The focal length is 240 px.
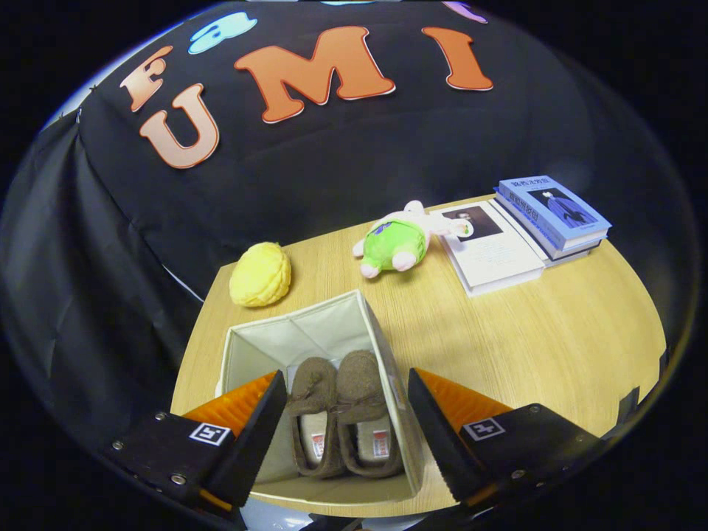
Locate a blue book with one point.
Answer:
[557, 214]

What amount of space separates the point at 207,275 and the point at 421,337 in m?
0.99

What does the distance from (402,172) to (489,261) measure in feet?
1.34

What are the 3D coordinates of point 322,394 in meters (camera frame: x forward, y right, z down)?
(0.293, -0.043, 0.208)

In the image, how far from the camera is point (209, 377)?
443mm

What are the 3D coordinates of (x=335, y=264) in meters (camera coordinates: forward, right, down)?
(0.597, -0.044, -0.003)

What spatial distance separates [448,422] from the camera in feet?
0.25

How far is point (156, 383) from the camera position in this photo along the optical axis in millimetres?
678

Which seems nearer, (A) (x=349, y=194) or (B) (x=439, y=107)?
(B) (x=439, y=107)

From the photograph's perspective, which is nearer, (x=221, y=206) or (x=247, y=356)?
(x=247, y=356)

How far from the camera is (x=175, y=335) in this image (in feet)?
2.81

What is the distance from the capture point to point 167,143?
521 mm

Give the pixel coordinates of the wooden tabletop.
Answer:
(567,346)

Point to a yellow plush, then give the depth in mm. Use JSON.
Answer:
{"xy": [261, 275], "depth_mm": 517}

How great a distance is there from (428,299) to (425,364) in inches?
5.62

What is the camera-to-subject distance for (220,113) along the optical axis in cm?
48.6

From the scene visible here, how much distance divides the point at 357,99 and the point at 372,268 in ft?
1.69

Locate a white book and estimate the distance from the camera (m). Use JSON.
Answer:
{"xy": [494, 247], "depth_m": 0.428}

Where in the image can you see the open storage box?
(383, 346)

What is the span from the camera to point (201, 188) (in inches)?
26.45

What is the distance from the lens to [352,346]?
0.34 meters

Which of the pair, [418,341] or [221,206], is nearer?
[418,341]
